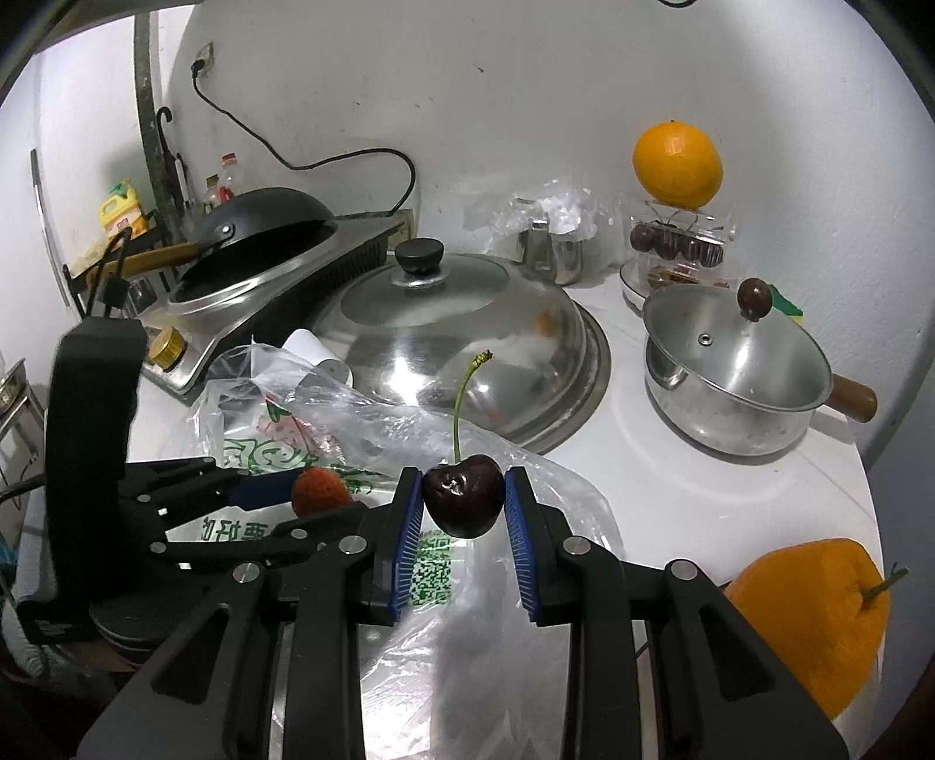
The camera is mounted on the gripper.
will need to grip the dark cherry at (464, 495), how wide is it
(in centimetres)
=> approximately 2.8cm
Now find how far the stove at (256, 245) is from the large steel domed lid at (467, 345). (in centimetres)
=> approximately 36.8cm
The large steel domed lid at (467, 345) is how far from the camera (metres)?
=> approximately 0.250m
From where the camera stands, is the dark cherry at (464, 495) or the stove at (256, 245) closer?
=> the dark cherry
